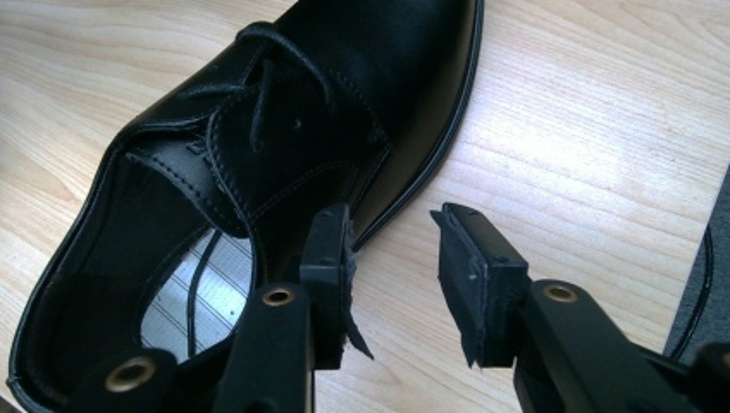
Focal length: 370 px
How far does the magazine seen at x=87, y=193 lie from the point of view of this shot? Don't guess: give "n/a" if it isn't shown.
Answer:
n/a
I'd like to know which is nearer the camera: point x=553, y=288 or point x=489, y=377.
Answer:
point x=553, y=288
